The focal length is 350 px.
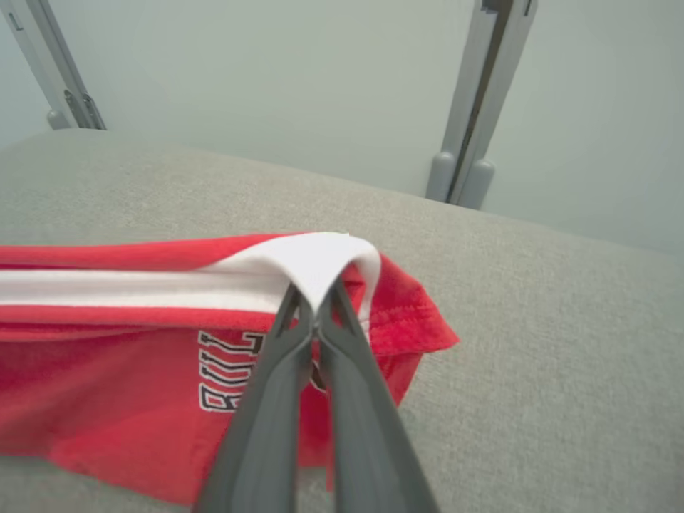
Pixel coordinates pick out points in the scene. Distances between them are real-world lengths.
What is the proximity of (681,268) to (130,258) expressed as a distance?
1.377ft

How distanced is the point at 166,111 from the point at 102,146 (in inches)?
19.62

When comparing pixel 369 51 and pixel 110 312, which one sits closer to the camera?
pixel 110 312

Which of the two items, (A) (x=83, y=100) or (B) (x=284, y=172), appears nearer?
(B) (x=284, y=172)

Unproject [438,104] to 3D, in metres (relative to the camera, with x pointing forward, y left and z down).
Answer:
(0.634, -0.167, -0.265)

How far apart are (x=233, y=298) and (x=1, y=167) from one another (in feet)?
1.66

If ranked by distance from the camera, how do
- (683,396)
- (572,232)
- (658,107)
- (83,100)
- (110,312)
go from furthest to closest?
1. (83,100)
2. (572,232)
3. (658,107)
4. (683,396)
5. (110,312)

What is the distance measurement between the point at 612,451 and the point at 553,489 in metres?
0.04

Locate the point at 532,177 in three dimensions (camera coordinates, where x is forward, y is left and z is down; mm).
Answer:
(654, -333, -138)

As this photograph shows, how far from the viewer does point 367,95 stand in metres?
0.66

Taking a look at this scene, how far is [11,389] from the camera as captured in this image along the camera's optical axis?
14.7 cm

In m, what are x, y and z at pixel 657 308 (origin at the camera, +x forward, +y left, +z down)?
(0.283, -0.237, 0.039)

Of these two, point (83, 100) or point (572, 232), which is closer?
point (572, 232)

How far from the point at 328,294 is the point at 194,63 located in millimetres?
842

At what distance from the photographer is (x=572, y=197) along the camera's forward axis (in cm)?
65.0

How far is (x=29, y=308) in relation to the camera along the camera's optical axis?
11.4cm

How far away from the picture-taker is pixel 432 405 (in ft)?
0.70

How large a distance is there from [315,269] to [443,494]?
0.513 feet

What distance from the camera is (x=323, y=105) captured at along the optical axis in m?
0.71

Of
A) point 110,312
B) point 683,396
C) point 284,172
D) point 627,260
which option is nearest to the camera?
point 110,312

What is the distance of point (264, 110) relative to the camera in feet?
2.49

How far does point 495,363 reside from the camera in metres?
0.24

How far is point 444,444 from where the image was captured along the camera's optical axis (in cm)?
19.8
